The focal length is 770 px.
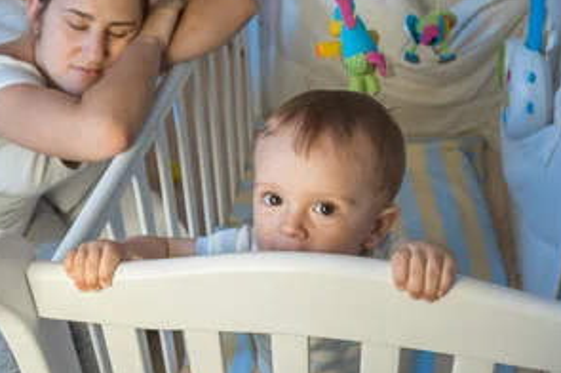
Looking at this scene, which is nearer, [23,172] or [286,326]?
[286,326]

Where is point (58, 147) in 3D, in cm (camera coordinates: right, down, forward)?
(-29, -5, 100)

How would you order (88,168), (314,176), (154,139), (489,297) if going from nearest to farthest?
(489,297), (314,176), (154,139), (88,168)

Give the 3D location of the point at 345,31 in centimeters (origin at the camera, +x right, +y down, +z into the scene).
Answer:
(10, -25, 128)

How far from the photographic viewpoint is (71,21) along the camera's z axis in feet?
3.59

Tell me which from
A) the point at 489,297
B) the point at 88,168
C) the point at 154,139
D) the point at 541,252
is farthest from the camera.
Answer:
the point at 88,168

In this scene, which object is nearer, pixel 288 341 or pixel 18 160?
pixel 288 341

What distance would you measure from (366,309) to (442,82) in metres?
1.11

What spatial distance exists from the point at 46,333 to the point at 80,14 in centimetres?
52

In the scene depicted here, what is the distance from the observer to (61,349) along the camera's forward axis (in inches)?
30.9

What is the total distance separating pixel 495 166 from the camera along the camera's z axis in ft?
5.52

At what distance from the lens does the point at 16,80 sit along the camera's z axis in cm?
105

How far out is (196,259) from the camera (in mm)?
654

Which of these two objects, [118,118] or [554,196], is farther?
[554,196]

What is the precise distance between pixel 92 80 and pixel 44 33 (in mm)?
101

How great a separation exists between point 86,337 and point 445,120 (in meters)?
0.90

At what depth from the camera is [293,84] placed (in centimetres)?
178

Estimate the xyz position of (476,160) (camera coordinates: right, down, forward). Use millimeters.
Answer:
(423, -55, 1693)

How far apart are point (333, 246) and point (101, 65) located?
456 mm

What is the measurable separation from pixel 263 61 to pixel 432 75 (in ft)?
1.37

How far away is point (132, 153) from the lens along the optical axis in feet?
3.19

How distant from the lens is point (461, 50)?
1579mm

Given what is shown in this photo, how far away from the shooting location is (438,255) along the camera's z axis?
0.61 meters
